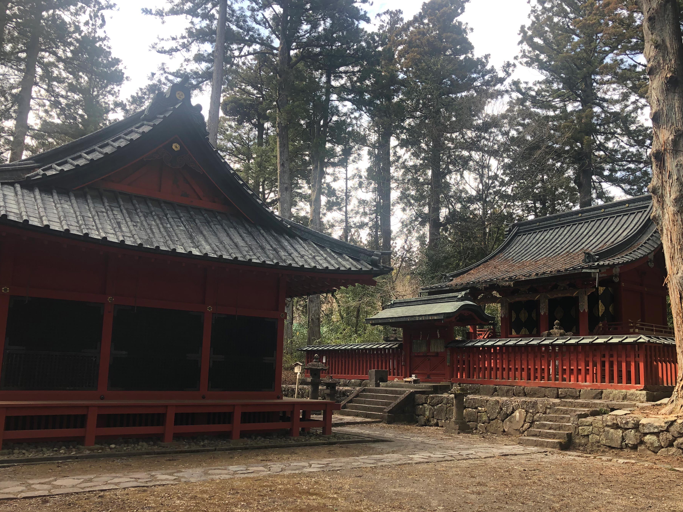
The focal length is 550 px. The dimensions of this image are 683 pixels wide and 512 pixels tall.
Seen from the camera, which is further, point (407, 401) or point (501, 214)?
point (501, 214)

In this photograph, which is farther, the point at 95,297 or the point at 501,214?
the point at 501,214

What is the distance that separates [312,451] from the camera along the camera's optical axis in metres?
10.2

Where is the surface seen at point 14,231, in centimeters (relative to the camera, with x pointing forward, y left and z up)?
(836, 491, 37)

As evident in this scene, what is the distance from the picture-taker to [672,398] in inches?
440

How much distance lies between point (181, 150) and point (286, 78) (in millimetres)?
17395

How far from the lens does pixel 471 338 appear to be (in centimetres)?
2254

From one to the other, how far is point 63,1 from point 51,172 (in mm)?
19744

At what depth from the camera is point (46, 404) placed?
8879 millimetres

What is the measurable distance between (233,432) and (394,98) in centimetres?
3041

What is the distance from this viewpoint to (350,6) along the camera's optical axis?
28.2 m

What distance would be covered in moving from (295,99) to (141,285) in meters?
19.8

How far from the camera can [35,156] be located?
11.0 m

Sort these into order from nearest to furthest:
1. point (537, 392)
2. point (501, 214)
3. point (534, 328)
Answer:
point (537, 392)
point (534, 328)
point (501, 214)

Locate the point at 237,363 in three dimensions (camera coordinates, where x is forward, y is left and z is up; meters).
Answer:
(11.59, 2.17, -2.26)

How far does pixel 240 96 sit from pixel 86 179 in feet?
84.5

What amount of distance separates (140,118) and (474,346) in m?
11.1

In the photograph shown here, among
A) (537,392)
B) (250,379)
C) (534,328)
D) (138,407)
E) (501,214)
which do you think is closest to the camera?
(138,407)

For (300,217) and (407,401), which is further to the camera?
(300,217)

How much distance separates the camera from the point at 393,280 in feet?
116

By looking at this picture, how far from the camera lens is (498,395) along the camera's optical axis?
605 inches

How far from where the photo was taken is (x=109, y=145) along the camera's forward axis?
11.3m

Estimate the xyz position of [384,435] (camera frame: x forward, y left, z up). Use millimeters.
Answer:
(13088, -1030, -4302)
